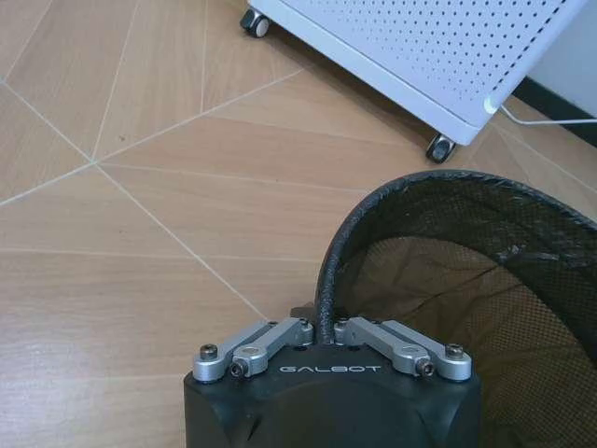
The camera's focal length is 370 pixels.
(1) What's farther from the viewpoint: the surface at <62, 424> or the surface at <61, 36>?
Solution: the surface at <61, 36>
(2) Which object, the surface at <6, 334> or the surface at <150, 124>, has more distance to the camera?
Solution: the surface at <150, 124>
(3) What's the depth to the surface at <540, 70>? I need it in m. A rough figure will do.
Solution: 0.99 m
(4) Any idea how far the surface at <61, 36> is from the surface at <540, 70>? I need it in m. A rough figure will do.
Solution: 1.13 m
